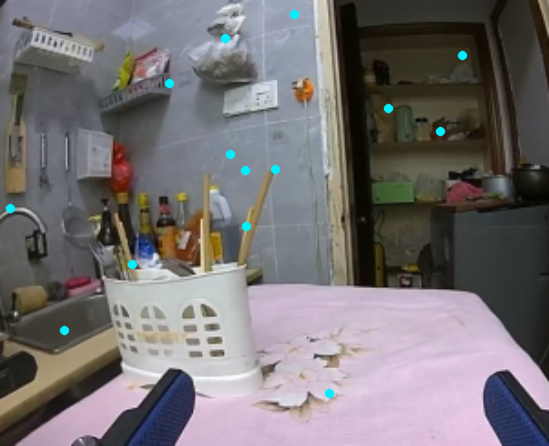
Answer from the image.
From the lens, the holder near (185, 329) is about 324 mm away.
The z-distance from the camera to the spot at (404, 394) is 279 mm.
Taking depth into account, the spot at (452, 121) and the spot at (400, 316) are 1929 mm apart.
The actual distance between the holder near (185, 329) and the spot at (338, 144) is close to 742 mm.
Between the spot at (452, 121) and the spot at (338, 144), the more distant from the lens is the spot at (452, 121).
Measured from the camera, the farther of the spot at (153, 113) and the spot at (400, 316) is the spot at (153, 113).
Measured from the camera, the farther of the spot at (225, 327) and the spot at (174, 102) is the spot at (174, 102).
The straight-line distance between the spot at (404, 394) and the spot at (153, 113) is 1151 mm.
